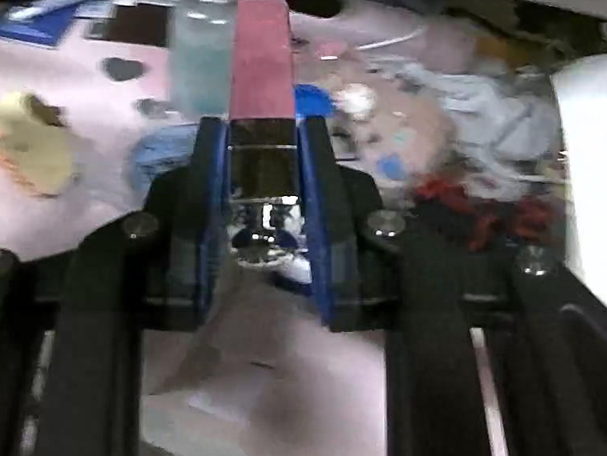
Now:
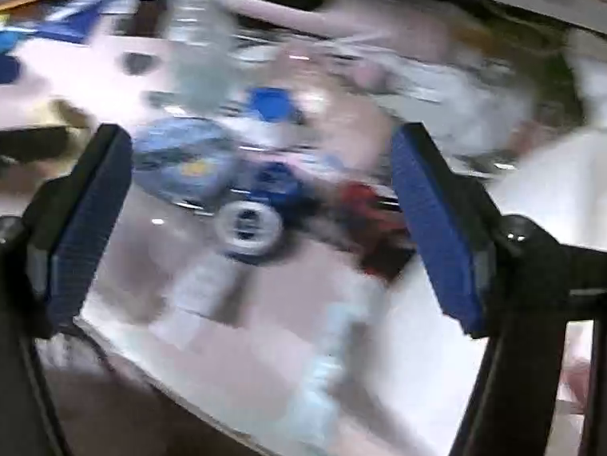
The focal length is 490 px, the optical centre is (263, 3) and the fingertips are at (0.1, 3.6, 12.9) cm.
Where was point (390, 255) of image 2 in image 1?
[510, 241]
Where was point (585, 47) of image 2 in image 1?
out of view
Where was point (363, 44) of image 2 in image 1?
[387, 51]
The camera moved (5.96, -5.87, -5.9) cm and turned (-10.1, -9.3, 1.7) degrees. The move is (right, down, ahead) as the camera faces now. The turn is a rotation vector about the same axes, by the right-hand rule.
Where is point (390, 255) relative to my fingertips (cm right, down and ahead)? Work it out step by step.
Match in image 1: (510, 241)
Lens distortion: too large to triangulate
Depth by eye ≈ 21.4 cm
Right of the camera ≈ 6.3 cm
Down from the camera ≈ 12.5 cm
From the fingertips = (right, down, depth) − fingertips = (6.3, 12.5, 21.4) − (0.1, 3.6, 12.9) = (6.2, 8.9, 8.5) cm
Between the fingers? no
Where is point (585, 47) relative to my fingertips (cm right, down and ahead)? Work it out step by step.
Match in image 1: out of view, so can't triangulate
Depth by eye ≈ 27.7 cm
Right of the camera ≈ 21.7 cm
Down from the camera ≈ 3.0 cm
From the fingertips = (right, down, depth) − fingertips = (21.7, 3.0, 27.7) − (0.1, 3.6, 12.9) = (21.6, -0.6, 14.8) cm
Between the fingers? no
